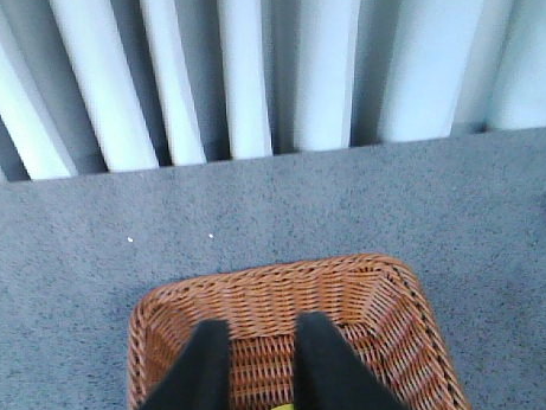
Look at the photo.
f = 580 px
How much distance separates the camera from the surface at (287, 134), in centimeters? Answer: 70.5 cm from the camera.
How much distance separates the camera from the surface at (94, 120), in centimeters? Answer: 64.3 cm from the camera.
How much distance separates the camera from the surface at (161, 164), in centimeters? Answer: 70.7 cm from the camera.
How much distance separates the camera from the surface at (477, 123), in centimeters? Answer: 72.6 cm from the camera.
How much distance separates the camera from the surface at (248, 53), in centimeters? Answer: 58.9 cm from the camera.
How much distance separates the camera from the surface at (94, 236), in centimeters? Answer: 62.1 cm from the camera.
